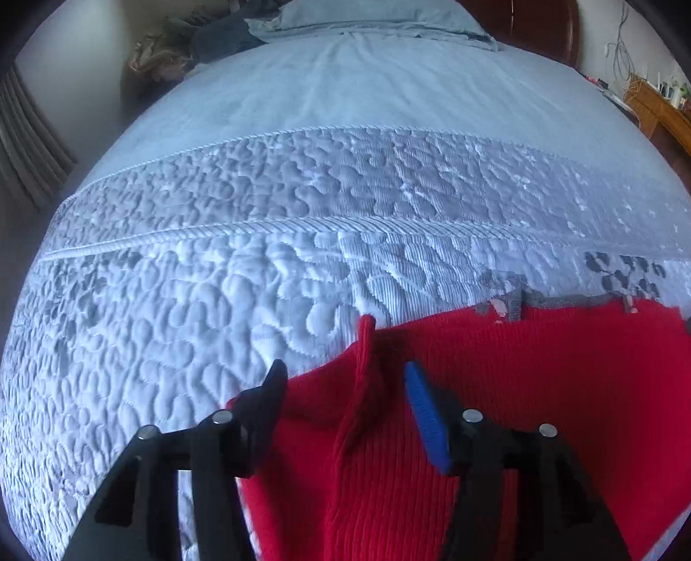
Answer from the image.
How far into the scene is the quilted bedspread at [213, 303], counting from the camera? About 16.9 centimetres from the camera.
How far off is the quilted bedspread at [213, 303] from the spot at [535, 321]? I'd say 21.9 centimetres.
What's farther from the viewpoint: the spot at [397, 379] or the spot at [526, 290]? The spot at [526, 290] is further.
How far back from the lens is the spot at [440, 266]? It's roughly 18.1 centimetres from the lens.
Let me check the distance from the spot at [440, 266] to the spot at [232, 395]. It's about 15.9 centimetres.
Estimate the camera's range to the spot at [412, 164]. 24.0 centimetres from the camera.
